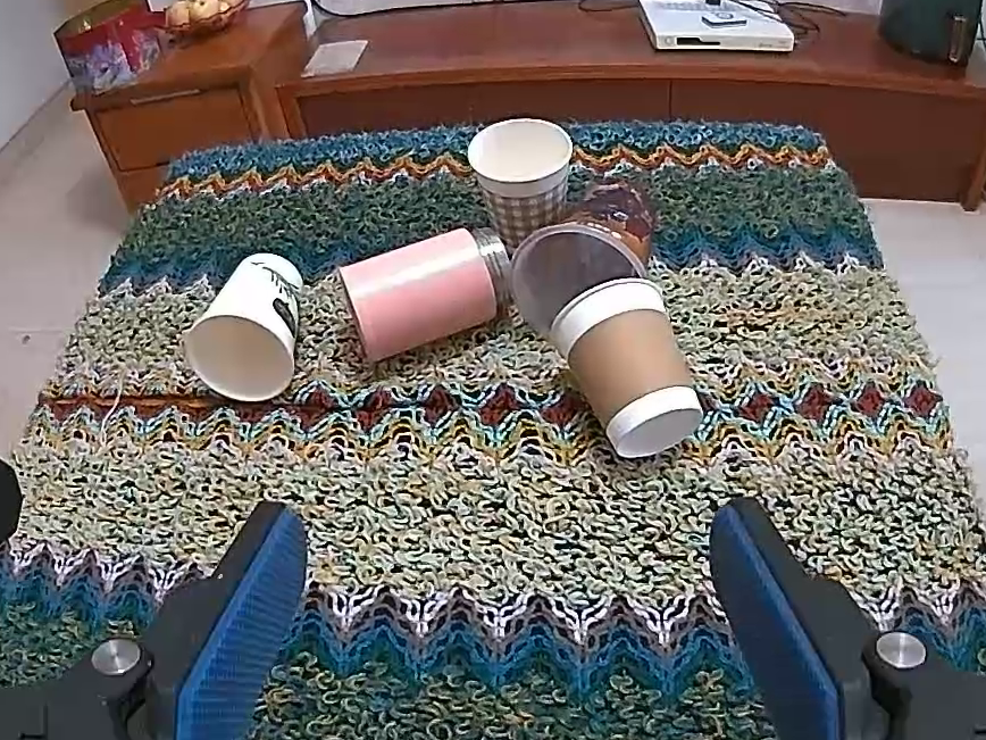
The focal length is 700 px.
> Edge to edge, how wide is the pink cup? (in centimetres) Reply in plain English.
Just about 6 centimetres.
> Give an estimate of the overall length of the pink cup. (in centimetres) Reply in plain English.
Roughly 10 centimetres.
